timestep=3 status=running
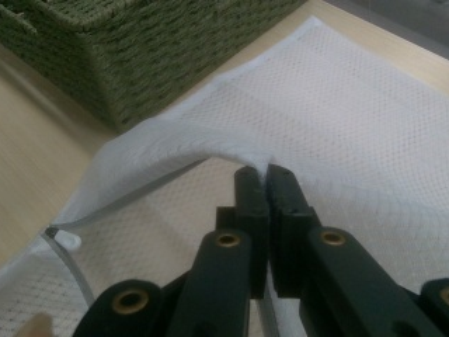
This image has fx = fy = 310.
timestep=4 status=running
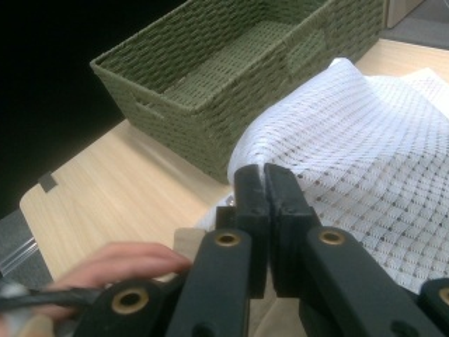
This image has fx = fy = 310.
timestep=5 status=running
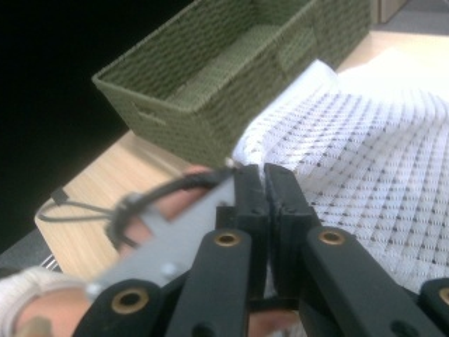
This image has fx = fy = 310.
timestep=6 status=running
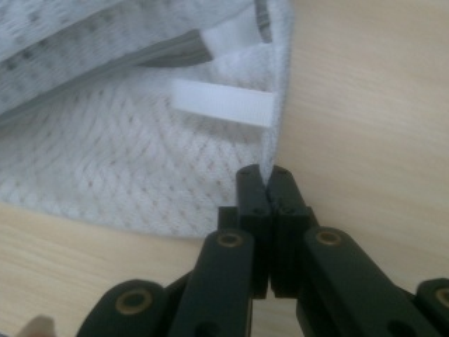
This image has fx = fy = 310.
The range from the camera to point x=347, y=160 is 13.0 cm.
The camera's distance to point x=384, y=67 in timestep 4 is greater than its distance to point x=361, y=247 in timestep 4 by 38.5 cm.
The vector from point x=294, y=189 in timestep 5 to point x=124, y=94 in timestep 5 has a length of 40.5 cm.
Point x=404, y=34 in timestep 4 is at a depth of 170.9 cm.
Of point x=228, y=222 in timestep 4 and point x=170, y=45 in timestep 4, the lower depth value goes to point x=228, y=222 in timestep 4.
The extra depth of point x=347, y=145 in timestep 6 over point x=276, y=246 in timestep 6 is 5.1 cm.
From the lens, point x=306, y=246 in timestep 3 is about 7.0 cm away.
